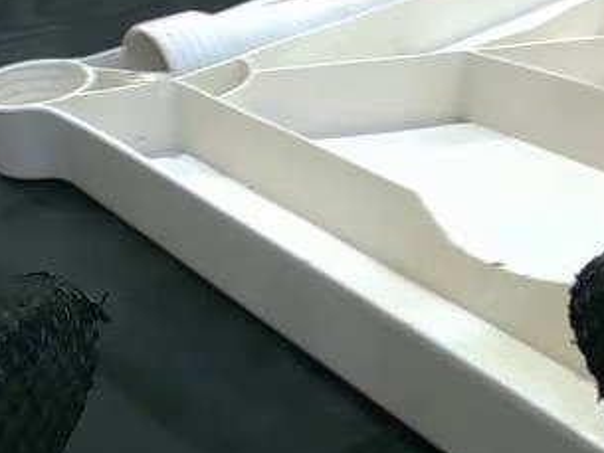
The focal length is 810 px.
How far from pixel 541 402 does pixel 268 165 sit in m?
0.143

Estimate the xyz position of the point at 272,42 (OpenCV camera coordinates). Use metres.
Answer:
(-0.013, -0.082, 0.355)

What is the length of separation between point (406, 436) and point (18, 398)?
14.4 cm

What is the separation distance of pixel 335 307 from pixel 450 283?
0.041 meters

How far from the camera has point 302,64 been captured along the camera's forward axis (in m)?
0.343

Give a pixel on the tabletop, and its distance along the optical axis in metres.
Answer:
(515,177), 0.292 metres

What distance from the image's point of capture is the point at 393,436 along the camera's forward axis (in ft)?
0.674

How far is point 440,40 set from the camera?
387 mm

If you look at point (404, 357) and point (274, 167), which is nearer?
point (404, 357)

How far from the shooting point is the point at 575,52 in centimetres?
32.3

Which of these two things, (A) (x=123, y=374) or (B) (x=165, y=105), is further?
(B) (x=165, y=105)

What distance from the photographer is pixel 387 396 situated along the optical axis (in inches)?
8.23

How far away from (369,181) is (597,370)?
154mm

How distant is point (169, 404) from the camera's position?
8.55 inches

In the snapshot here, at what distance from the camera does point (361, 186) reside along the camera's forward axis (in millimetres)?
252

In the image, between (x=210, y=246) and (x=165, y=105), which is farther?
(x=165, y=105)

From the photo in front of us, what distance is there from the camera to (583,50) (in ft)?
1.062

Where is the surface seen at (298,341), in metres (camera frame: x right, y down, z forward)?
(-0.001, 0.033, 0.231)
